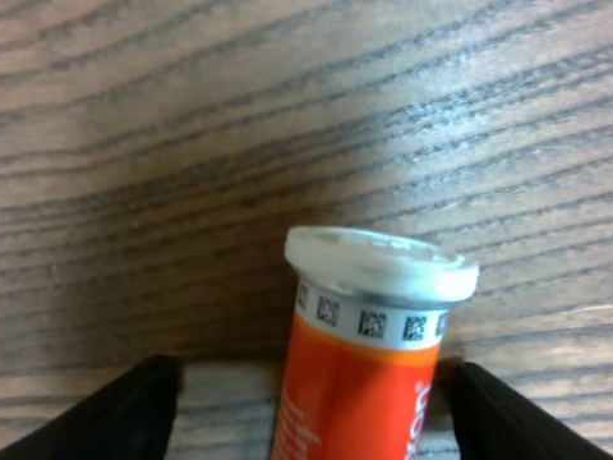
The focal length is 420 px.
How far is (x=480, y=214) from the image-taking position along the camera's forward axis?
9.2 centimetres

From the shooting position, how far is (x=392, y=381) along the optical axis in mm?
68

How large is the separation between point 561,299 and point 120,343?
104mm

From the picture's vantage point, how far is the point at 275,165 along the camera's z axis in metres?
0.09

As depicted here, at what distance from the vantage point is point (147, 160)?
94mm

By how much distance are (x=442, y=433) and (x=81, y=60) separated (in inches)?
4.74

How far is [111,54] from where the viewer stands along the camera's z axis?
92 millimetres

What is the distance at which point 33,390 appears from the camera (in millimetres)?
103

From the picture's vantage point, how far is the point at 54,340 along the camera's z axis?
0.331ft

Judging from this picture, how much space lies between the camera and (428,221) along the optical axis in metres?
0.09

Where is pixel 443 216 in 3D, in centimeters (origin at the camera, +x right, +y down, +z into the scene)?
(3.1, -0.3, 9.3)

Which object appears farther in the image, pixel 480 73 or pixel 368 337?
pixel 480 73

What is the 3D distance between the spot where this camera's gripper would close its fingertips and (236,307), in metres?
0.02

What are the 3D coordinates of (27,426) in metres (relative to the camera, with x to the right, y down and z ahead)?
(-0.070, 0.049, 0.104)

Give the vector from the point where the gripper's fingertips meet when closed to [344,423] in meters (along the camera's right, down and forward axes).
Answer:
(0.006, -0.002, -0.026)

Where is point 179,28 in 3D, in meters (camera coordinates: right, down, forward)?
(-0.028, -0.044, 0.090)

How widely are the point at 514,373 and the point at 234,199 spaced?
0.08 m

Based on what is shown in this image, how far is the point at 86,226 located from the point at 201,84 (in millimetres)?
42

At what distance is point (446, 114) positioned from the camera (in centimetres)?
9.0

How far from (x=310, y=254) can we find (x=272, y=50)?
1.93 inches

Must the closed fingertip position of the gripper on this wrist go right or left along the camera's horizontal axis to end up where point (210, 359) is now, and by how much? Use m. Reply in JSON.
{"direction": "left", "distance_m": 0.024}

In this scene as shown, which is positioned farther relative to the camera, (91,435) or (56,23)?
(56,23)

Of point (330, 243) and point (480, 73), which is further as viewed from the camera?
point (480, 73)

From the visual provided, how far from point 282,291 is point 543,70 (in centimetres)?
7.5
